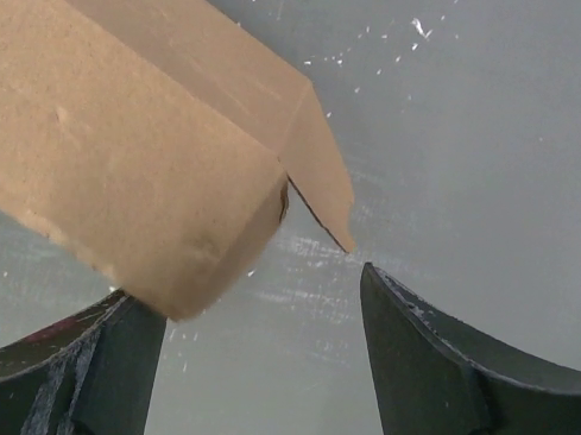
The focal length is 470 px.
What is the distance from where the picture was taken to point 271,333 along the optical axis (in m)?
0.26

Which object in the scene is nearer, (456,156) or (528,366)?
(528,366)

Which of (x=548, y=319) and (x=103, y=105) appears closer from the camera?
(x=103, y=105)

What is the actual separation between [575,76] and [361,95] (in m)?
0.13

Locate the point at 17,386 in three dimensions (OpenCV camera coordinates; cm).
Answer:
(-3.7, 2.3, 6.2)

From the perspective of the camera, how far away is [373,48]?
0.833ft

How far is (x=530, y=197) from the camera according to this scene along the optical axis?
0.910 ft

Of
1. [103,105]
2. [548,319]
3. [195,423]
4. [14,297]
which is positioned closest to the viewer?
[103,105]

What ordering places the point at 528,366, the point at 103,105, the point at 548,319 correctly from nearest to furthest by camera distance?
the point at 528,366
the point at 103,105
the point at 548,319

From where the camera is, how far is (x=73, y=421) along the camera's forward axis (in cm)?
7.7

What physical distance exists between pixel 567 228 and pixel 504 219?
42 mm

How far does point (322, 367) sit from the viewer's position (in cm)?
27.0

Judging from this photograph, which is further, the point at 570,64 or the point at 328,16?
the point at 570,64

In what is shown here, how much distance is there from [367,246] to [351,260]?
0.041 feet

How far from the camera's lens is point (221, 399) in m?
0.26

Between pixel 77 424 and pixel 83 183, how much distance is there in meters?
0.06

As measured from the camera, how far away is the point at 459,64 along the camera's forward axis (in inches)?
10.31

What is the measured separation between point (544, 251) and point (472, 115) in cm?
9.4

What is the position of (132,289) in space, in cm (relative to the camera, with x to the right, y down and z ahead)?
(-4.0, 1.8, 11.6)

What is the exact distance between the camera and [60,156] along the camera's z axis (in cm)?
11.2

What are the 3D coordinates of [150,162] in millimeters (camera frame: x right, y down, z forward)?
(-35, -14, 116)

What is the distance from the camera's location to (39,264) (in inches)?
9.48

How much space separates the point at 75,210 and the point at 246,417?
19.5 cm
